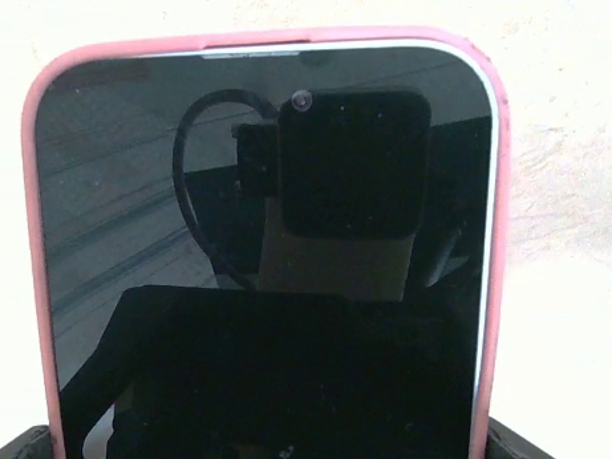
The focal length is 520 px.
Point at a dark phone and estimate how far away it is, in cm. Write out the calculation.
Pixel: (352, 146)
Opposite edges: (280, 165), (426, 165)
Apparent size = 426 - 280 = 146 px
Actual size ≈ 2.1 cm
Distance from the camera = focal length · actual size / apparent size = 520 · 2.1 / 146 = 7.5 cm
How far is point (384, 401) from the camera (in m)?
0.08
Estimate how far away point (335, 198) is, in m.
0.08
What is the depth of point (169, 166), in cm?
7.9
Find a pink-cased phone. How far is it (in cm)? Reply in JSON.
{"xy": [39, 268], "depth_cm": 8.3}
